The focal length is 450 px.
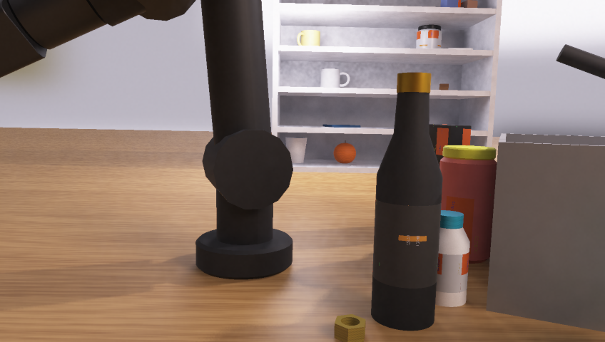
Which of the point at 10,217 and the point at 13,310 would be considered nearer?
the point at 13,310

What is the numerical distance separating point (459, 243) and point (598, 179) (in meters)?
0.135

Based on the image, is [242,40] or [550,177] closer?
[550,177]

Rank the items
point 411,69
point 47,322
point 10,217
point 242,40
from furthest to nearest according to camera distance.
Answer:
point 411,69, point 10,217, point 242,40, point 47,322

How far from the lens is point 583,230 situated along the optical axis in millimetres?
409

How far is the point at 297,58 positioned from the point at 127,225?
1071 millimetres

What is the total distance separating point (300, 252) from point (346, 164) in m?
1.033

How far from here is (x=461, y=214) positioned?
463 mm

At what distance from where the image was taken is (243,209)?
21.01 inches

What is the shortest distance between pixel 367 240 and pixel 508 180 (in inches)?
11.88

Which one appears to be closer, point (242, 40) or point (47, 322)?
point (47, 322)

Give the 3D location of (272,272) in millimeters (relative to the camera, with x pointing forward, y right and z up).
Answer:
(531, -35, -121)

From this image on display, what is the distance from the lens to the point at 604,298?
40.7 cm

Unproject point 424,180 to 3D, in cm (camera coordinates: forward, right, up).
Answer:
(38.8, 10.6, -0.8)

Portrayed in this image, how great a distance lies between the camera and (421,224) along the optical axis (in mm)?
393

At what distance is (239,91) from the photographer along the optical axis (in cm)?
51.4

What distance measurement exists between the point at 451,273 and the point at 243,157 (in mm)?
254

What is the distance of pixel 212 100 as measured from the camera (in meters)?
0.531

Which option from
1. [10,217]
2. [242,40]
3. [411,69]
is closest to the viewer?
[242,40]

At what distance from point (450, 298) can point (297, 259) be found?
0.213 metres

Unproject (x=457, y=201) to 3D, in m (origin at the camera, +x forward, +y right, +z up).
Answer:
(0.587, 0.204, -0.040)

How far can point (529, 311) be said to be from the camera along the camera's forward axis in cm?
43.4

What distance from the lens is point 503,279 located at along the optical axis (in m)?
0.441
